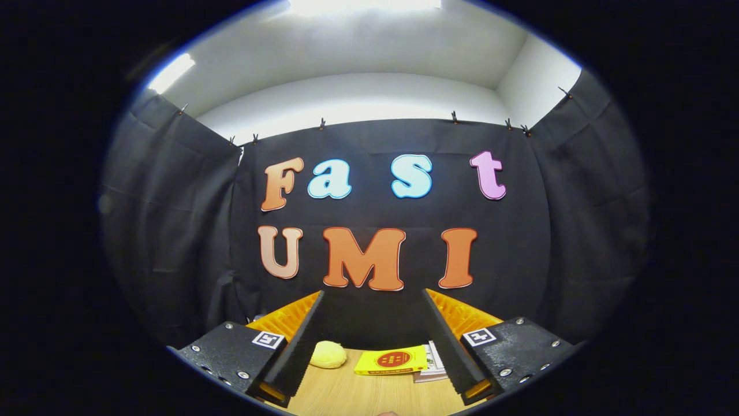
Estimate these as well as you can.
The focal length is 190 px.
the spot at [522, 149] vs the spot at [274, 150] closest ... The spot at [522, 149]
the spot at [378, 331] depth estimate ... 74.2 centimetres
farther from lens, the spot at [355, 331] or the spot at [265, 116] ... The spot at [265, 116]
the spot at [402, 190]/the spot at [303, 94] closer to camera ... The spot at [402, 190]
spatial distance the spot at [265, 116] to the spot at [355, 331] ... 245.8 centimetres
